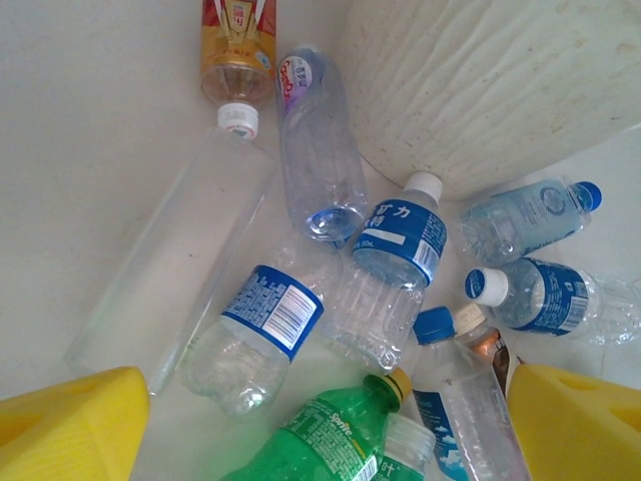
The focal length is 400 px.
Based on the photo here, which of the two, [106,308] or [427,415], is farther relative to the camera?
[427,415]

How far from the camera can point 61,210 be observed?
0.27 meters

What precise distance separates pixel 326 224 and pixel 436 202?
0.366 ft

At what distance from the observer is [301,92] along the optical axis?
0.29 m

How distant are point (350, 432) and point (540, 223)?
0.764 feet

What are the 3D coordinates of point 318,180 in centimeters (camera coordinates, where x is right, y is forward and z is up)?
(-0.1, 24.9, 3.7)

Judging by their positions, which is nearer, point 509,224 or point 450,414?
point 450,414

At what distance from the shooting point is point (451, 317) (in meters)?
0.30

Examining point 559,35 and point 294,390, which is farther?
point 294,390

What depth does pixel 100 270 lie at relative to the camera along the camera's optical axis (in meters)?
0.27

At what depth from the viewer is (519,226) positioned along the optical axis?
0.33 metres

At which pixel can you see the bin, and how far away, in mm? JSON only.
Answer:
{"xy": [502, 80], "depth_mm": 220}

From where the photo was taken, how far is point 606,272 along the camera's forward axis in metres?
0.42

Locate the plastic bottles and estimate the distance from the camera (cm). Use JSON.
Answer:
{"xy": [269, 312], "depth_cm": 24.1}

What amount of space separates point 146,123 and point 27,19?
0.386 ft

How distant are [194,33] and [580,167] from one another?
43.8cm

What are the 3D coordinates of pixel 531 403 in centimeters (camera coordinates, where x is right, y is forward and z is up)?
(4.5, 8.4, -3.5)

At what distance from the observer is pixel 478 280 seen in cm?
32.1

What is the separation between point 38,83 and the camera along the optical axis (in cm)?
28.8
